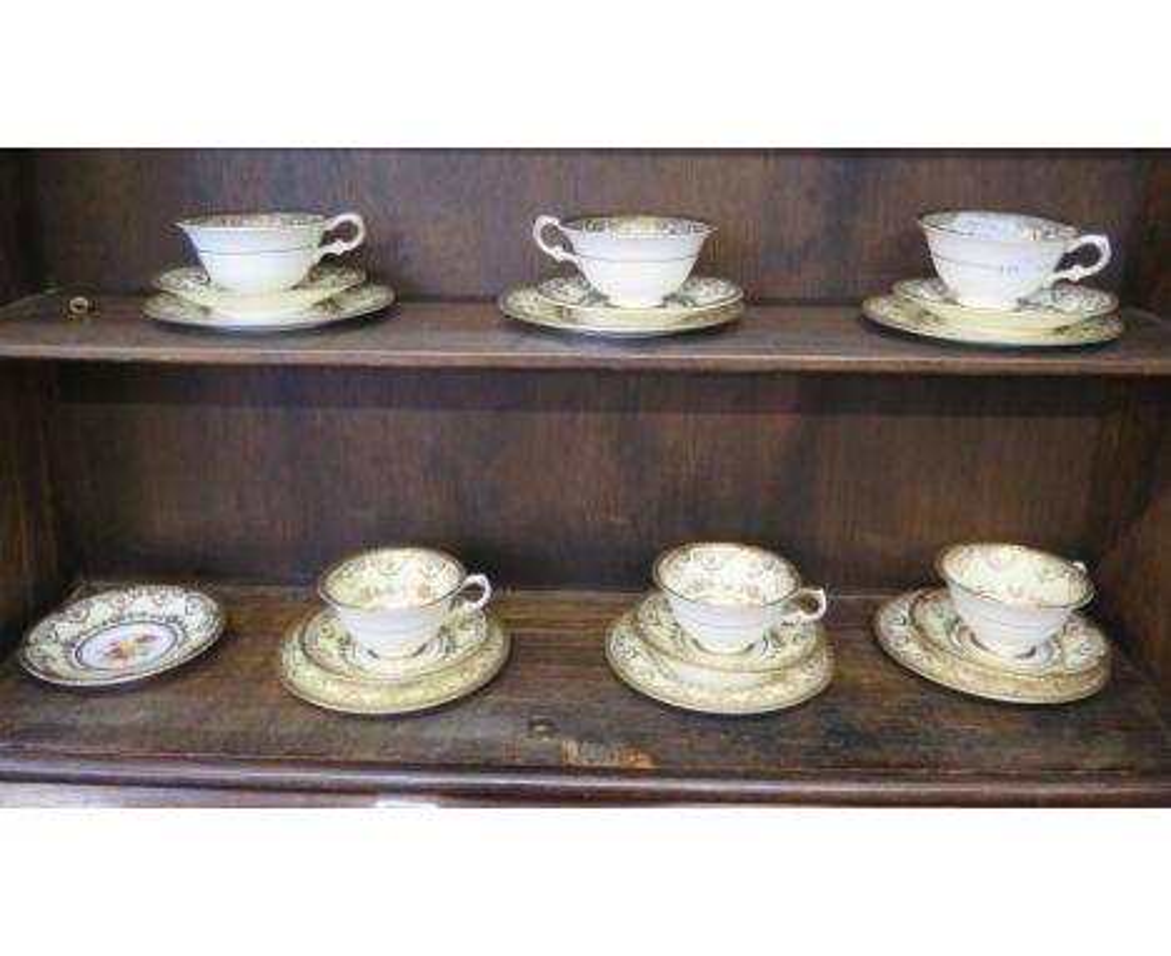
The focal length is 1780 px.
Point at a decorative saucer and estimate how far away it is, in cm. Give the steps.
Location: (979, 336)
Opposite edges: (864, 314), (1114, 339)
Apparent size = √((1114 - 864)² + (339 - 314)²) = 251 px
Physical size ≈ 16.6 cm
Distance from the camera = focal length × physical size / apparent size = 1780 × 16.6 / 251 = 117.7 cm
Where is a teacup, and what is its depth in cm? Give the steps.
Location: (1004, 254)
Opposite edges: (932, 251), (1109, 259)
Apparent size = √((1109 - 932)² + (259 - 251)²) = 177 px
Physical size ≈ 11.4 cm
Distance from the camera = focal length × physical size / apparent size = 1780 × 11.4 / 177 = 114.6 cm
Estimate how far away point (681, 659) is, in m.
1.220
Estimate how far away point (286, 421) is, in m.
1.306
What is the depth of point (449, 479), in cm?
131.9
